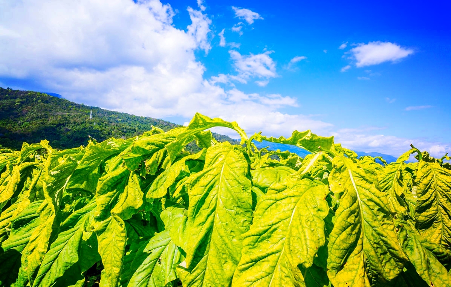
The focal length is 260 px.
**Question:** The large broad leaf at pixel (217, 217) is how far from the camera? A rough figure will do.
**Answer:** 814 millimeters

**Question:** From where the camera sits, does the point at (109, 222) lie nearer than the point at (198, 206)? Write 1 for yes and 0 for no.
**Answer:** 0

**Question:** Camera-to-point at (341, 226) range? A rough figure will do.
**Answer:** 738 millimeters

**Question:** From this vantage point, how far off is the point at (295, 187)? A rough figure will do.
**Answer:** 814 millimeters

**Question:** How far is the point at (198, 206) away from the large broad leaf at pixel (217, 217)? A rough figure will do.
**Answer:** 71 millimeters

